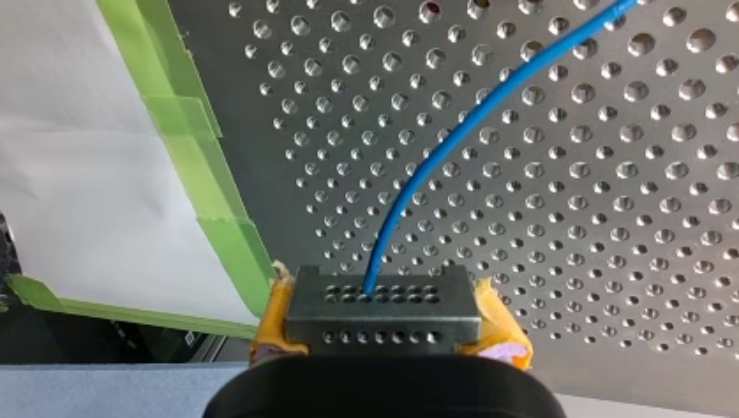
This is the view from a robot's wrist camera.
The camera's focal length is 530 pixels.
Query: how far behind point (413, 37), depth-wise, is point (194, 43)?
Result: The camera's distance to point (194, 43) is greater than its distance to point (413, 37) by 3.6 centimeters.
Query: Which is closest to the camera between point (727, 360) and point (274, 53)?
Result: Comparing how far point (727, 360) and point (274, 53) are from the camera, the nearer is point (274, 53).
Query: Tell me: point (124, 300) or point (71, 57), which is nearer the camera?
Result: When point (124, 300) and point (71, 57) are compared by distance to the camera, the closer is point (71, 57).
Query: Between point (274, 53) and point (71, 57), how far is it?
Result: As the crow flies, point (71, 57) to point (274, 53) is 13.3 centimeters.
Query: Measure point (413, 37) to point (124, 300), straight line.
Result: The distance separating point (413, 37) and point (124, 300) is roughly 39.2 centimeters.
